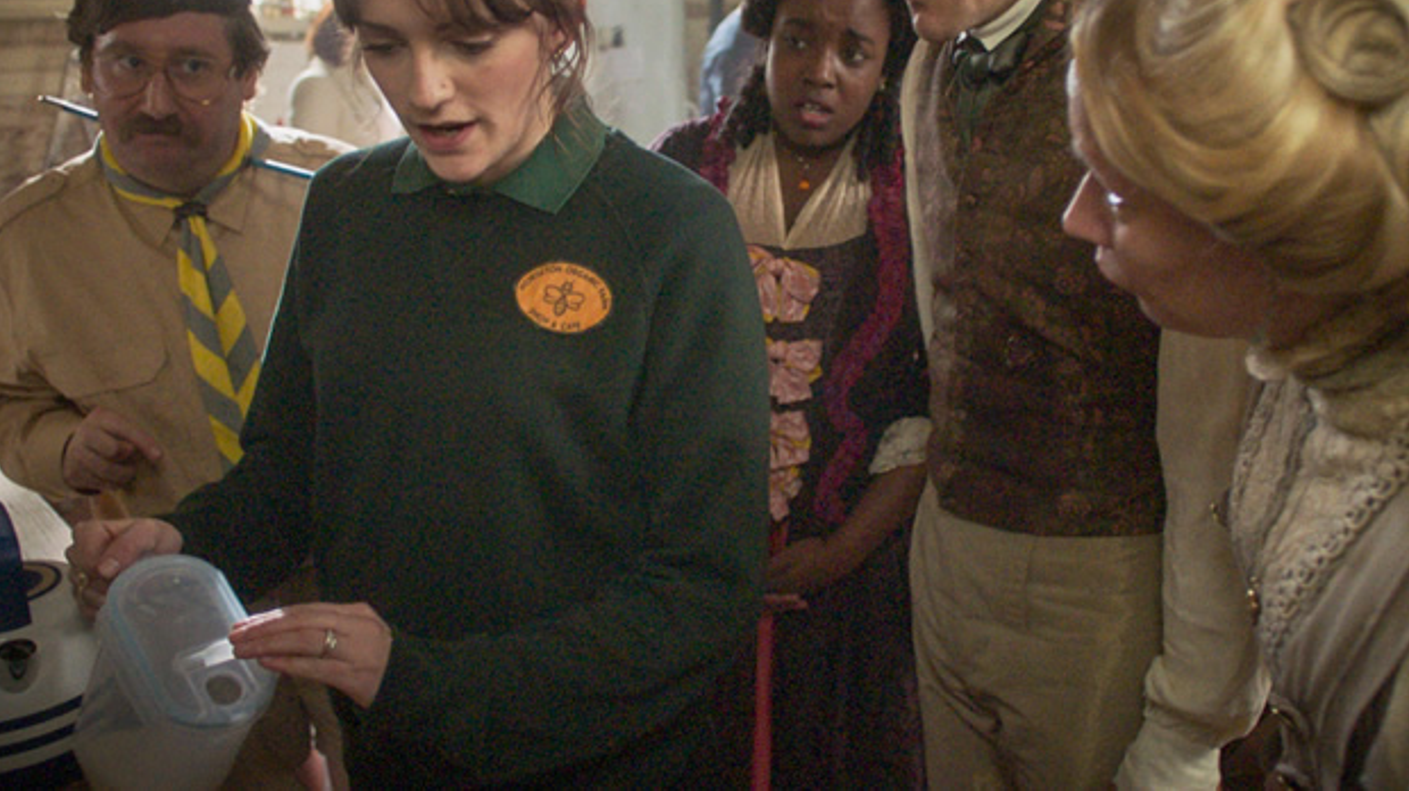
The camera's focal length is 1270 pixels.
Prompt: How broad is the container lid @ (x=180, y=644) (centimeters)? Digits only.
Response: 9.6

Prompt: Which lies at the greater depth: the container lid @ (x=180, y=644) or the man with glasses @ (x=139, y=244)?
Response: man with glasses

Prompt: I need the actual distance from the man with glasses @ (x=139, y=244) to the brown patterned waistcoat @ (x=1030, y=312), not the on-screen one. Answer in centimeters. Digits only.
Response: 98.8

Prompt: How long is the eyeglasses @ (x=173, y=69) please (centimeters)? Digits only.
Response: 14.3

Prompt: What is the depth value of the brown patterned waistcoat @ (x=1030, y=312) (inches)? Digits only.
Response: 45.8

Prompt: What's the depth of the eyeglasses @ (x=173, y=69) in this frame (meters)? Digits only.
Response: 1.376

